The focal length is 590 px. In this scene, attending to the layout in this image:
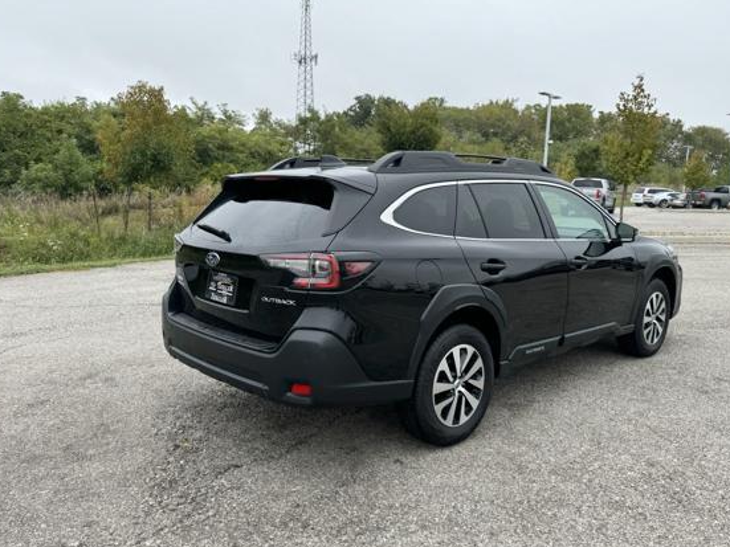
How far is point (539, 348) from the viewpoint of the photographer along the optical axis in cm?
411

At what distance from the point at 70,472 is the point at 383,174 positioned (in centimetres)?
241

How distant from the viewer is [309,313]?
297cm

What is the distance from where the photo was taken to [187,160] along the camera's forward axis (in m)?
18.1

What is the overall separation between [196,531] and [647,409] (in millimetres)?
3136

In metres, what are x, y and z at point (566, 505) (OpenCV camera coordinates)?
(1.00, 1.16, 2.95)

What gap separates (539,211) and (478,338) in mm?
1267

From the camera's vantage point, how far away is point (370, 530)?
2.73 meters

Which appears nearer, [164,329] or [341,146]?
[164,329]

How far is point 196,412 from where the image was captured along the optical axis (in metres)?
4.05

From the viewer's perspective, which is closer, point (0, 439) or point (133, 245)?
point (0, 439)

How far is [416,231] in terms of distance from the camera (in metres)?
3.36

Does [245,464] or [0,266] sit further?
[0,266]

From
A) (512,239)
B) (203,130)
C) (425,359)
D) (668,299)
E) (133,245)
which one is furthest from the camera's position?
(203,130)

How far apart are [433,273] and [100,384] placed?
288cm

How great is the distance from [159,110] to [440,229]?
1452 centimetres

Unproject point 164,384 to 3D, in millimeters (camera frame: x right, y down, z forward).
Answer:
(-1549, 861, 4567)

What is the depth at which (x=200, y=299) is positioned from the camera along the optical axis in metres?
3.58

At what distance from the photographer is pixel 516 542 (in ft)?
8.69

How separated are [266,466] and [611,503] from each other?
71.7 inches

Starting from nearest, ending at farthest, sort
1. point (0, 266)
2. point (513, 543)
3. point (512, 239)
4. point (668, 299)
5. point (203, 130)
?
point (513, 543)
point (512, 239)
point (668, 299)
point (0, 266)
point (203, 130)

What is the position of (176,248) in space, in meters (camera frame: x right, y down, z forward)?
(-1.25, -0.17, 3.91)

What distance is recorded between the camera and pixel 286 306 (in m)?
3.04
